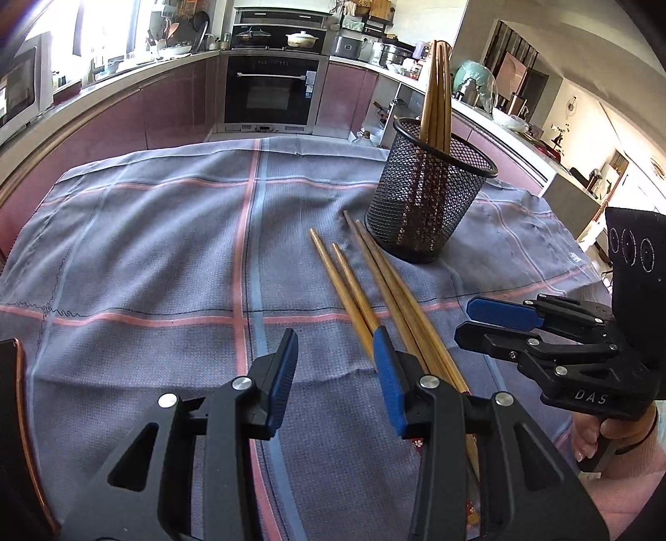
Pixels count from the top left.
**What's the camera's distance to the oven at [271, 92] in cm?**
175.4 centimetres

**Camera distance of the spot at [312, 431] in cm?**
11.1 centimetres

**Which is closest to the camera between the spot at [286, 123] and the spot at [502, 175]?**
The spot at [502, 175]

**So how far away from us is the spot at [413, 82] in this picture in cm?**
113.8 centimetres

**Is the spot at [217, 245] out past 8 centimetres from the camera? Write 1 for yes and 0 for no.**
1

**Please determine how far apart the oven at [271, 92] and the spot at [182, 88] are. (in cm)**
104.5 centimetres

